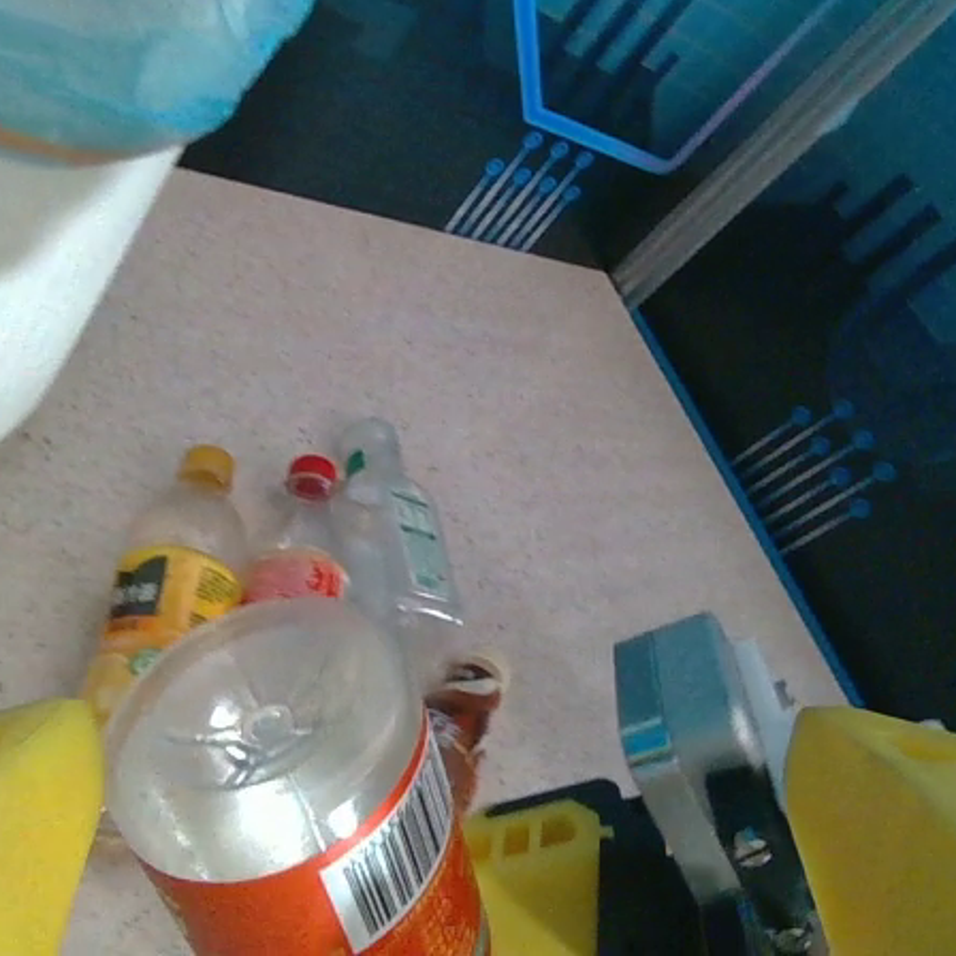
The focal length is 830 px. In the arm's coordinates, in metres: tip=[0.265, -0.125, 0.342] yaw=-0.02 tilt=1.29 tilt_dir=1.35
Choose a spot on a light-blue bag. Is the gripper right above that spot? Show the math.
Light-blue bag: at (90, 60)
Going straight down, the gripper lands at: (205, 888)
Gap right in the image ≈ -0.079 m
Gap up in the image ≈ 0.177 m
Image right, in the arm's axes = (cos(yaw), sin(yaw)) = (cos(-0.02), sin(-0.02)) = (1.000, -0.020)
Image up, in the arm's axes = (-sin(yaw), cos(yaw)) = (0.020, 1.000)
Move = gap right · image right + gap up · image up = -0.079 · (1.000, -0.020) + 0.177 · (0.020, 1.000) = (-0.075, 0.179) m
New position = tip + move = (0.265, -0.125) + (-0.075, 0.179) = (0.190, 0.054) m
Length of the move = √((-0.075)² + 0.179²) = 0.194 m
Lined up (within 0.02 m)? 0.194 ≥ 0.02, so no
